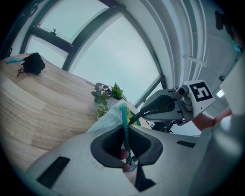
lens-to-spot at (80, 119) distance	19 cm
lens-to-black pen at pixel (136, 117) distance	14 cm
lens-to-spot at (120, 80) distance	103 cm
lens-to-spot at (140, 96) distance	154 cm
